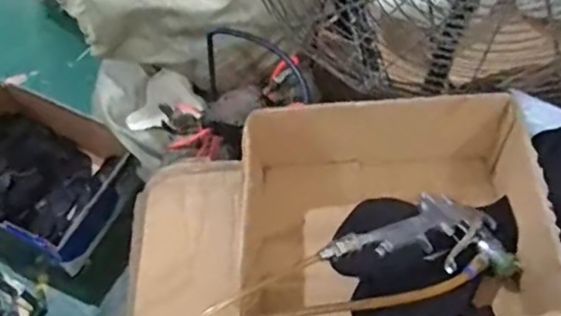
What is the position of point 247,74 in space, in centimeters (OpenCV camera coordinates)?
(-7.2, -18.2, 127.2)

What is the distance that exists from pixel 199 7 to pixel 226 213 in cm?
58.0

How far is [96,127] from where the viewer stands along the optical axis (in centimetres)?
166.9

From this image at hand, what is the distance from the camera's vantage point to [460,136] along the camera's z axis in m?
0.750

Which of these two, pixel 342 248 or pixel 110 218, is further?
pixel 110 218

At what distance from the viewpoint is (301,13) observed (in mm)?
1298

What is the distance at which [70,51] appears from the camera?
1.877 metres

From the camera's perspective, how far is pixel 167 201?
778 mm

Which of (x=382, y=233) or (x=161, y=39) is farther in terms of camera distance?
(x=161, y=39)

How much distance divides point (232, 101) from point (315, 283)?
1.340ft

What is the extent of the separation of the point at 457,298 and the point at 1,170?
132.2 cm

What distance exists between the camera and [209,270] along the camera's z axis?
2.430ft

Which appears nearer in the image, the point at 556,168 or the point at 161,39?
the point at 556,168

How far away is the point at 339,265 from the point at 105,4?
80.2 centimetres

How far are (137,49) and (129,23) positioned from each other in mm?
74

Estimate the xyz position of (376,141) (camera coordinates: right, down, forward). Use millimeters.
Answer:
(125, -22, 761)

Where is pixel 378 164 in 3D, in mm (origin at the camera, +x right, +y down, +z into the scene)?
(132, 8, 788)

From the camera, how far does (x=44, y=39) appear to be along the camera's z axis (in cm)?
192.1

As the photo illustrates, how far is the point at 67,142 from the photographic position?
1.645 m

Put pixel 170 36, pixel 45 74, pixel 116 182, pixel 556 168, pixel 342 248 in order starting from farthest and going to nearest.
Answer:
pixel 45 74 > pixel 116 182 > pixel 170 36 > pixel 556 168 > pixel 342 248

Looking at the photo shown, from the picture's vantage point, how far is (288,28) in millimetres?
1285

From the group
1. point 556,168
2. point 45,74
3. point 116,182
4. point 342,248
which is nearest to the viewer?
point 342,248

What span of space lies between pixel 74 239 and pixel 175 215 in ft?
2.566
